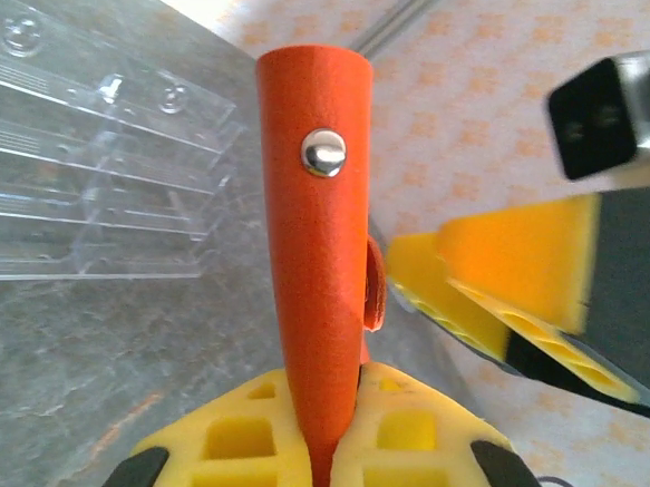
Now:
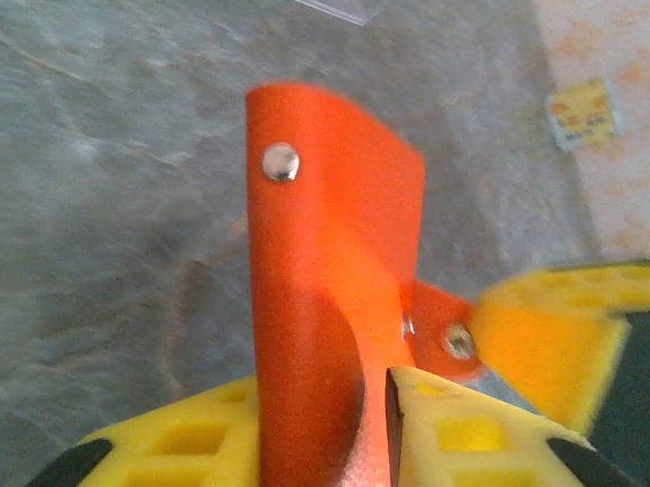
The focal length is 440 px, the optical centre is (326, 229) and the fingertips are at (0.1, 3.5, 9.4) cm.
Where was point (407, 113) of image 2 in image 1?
[242, 327]
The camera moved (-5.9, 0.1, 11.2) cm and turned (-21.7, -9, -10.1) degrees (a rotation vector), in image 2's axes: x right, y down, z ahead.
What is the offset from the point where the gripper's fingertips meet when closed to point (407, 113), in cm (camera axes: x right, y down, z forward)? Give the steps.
Same point in image 1: (242, 327)
Lens distortion: small
With the camera's turn undone = (242, 327) rotated by (21.7, 9, 10.1) degrees = (312, 149)
Parallax in x = 312 - 407 = -95 px
Pixels from centre = 312 - 326 = -14 px
Depth = (focal length * move right - pixels from centre * move ahead) / parallax = (440 * (-5.9) - (-14) * 11.2) / (-95) = (-2596 - (-156.8)) / (-95) = -2439.2 / (-95) = 25.7 cm
Right of the camera = (x - centre x) * depth / focal length = (407 - 326) * 25.7 / 440 = 4.7 cm
Down from the camera = (y - centre y) * depth / focal length = (113 - 229) * 25.7 / 440 = -6.8 cm
From the fingertips = (right, down, depth) - fingertips = (4.7, -6.8, 25.7) - (0.1, 3.5, 9.4) = (4.6, -10.3, 16.3) cm
Between the fingers? no
